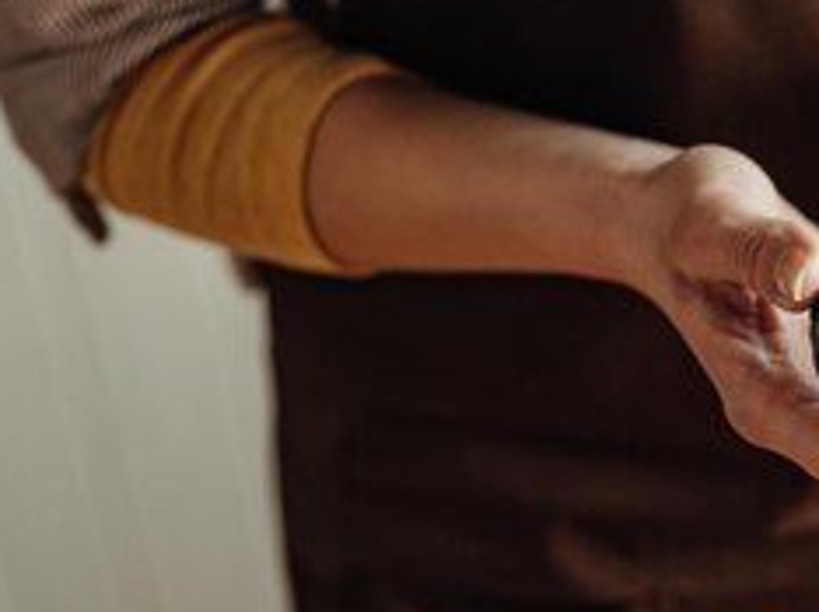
the yellow cuff at x=229, y=138 camera depth: 1.171 m
distance from camera to point x=453, y=239: 1.148 m
dist point x=400, y=222 to the yellow cuff at x=229, y=138: 0.066 m
